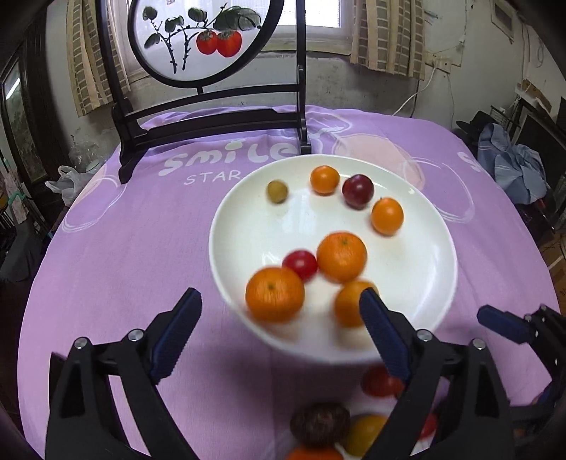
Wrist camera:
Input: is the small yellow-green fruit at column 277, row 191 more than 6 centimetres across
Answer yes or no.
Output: No.
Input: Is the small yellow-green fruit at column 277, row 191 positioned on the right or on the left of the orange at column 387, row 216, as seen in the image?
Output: left
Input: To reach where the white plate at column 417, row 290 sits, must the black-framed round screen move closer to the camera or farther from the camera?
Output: closer
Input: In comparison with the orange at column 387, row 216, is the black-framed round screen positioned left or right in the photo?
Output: left
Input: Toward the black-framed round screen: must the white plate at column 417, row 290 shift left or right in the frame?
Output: left
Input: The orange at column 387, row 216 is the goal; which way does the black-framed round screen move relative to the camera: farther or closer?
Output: closer
